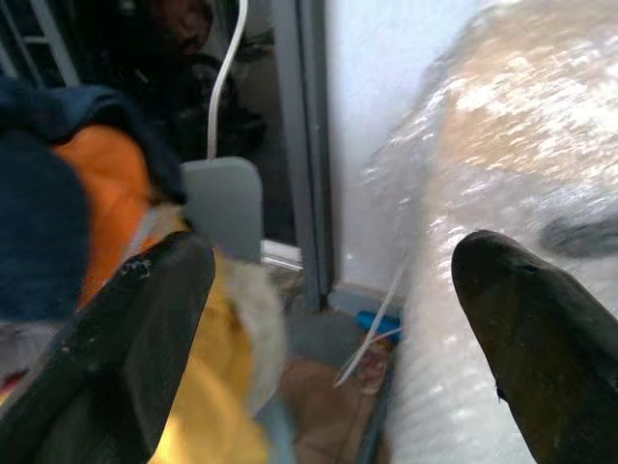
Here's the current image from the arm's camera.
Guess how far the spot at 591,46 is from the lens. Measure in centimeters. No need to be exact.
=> 16
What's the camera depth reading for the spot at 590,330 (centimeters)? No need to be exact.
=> 6
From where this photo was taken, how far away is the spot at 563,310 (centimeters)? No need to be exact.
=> 7
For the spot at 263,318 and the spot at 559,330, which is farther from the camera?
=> spot at 263,318
